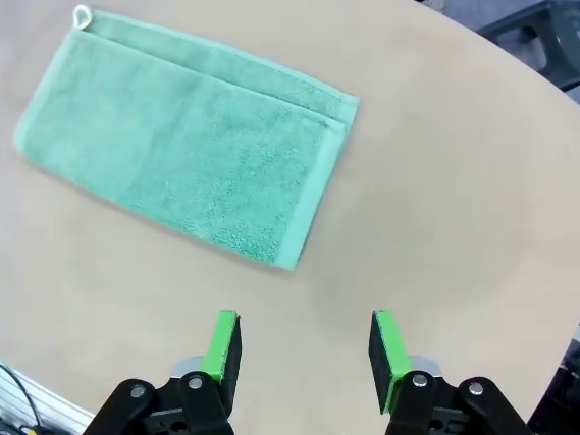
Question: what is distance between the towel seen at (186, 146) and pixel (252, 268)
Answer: approx. 5.5 in

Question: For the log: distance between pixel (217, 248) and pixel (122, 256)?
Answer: approx. 4.1 in

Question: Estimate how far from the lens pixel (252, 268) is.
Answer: approx. 14.4 in

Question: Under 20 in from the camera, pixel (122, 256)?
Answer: yep

